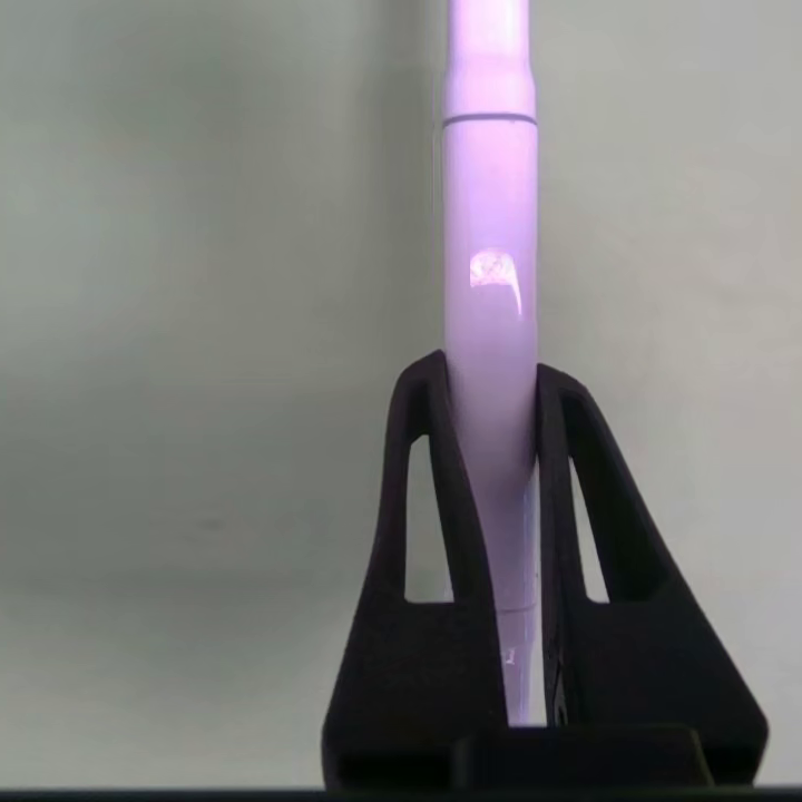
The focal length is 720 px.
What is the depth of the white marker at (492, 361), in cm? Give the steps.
Actual size ≈ 1.7 cm
Opposite edges: (448, 362), (536, 361)
Apparent size = √((536 − 448)² + (362 − 361)²) = 88 px
Distance from the camera = focal length × actual size ÷ apparent size = 720 × 1.7 ÷ 88 = 13.9 cm
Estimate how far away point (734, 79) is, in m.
0.167
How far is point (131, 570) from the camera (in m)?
0.179
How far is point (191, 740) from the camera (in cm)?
18.0
